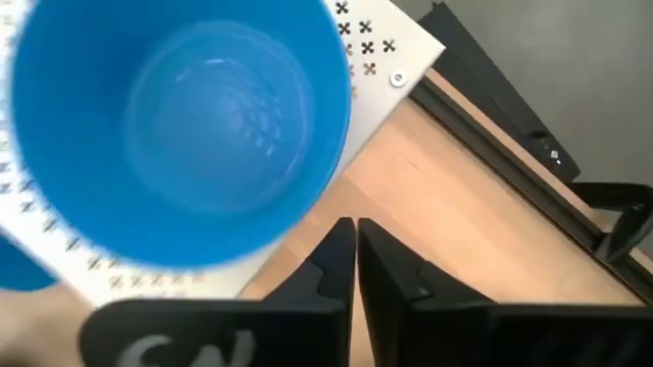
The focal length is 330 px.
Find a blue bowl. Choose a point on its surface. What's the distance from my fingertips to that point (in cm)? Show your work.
Where the fingertips would meet: pixel (358, 240), depth ≈ 10.9 cm
Blue bowl: pixel (180, 97), depth ≈ 14.1 cm
Forward = object depth − fingertip depth = 14.1 − 10.9 = 3.2 cm
Right of the fingertips ≈ -7.3 cm
Down from the fingertips ≈ -5.6 cm
Distance = √(forward² + right² + down²) = √(3.2² + (-7.3)² + (-5.6)²) = 9.7 cm
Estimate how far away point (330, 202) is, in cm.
33.5
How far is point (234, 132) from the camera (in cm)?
14.2
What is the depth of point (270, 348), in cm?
3.5
